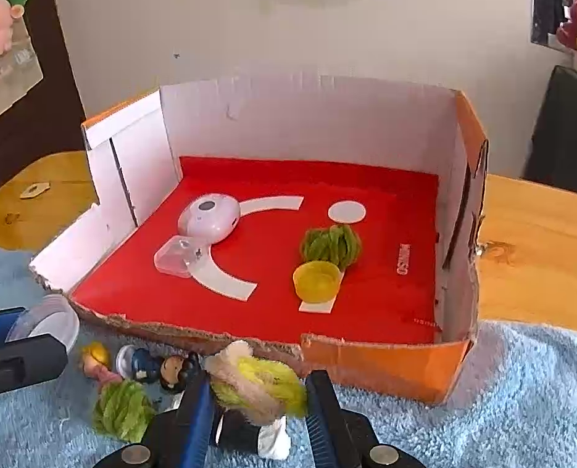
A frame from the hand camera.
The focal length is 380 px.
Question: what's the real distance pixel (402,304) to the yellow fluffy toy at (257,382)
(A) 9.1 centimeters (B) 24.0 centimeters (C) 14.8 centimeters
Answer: C

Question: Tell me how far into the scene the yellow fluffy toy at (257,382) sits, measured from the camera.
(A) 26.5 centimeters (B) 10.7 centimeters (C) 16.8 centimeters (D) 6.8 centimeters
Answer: B

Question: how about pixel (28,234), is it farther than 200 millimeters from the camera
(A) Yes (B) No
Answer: A

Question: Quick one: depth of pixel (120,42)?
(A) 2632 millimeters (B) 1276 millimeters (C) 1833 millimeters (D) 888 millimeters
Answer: B

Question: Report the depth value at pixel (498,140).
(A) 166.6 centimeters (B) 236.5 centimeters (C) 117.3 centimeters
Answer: C

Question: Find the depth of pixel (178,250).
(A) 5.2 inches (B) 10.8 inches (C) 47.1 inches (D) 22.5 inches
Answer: B

